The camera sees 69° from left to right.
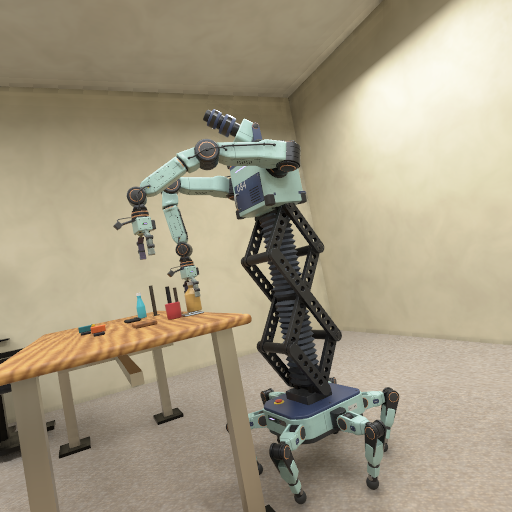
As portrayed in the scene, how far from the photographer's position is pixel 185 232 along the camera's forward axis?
175.2cm

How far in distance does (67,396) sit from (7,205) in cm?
206.7

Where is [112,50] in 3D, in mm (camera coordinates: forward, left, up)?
(3376, 1292, 1851)

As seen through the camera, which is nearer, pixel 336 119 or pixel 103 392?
pixel 103 392

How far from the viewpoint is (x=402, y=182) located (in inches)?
137.67

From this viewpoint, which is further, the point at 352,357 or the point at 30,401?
the point at 352,357

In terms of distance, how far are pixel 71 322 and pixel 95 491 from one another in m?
2.100

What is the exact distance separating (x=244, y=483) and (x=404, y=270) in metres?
2.862

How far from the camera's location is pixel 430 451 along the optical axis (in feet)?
5.231

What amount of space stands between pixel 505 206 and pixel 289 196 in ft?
6.553

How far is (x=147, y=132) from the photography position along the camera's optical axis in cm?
411.8

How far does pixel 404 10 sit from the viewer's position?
3.209 meters

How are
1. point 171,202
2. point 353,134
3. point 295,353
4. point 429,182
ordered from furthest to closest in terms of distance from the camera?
point 353,134 → point 429,182 → point 171,202 → point 295,353

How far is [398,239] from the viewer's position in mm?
3641

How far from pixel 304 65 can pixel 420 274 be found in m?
2.639

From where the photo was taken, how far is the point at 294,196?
161.4 centimetres

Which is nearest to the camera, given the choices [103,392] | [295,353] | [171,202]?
[295,353]

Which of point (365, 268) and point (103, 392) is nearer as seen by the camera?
point (103, 392)

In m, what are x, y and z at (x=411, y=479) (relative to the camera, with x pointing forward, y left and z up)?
(1.428, -0.592, -0.851)

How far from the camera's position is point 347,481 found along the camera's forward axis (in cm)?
149.3

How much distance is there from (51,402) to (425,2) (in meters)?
4.705

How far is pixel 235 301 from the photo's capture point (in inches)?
169.23

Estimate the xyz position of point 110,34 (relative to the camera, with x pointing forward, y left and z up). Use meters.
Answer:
(3.170, 1.230, 1.873)
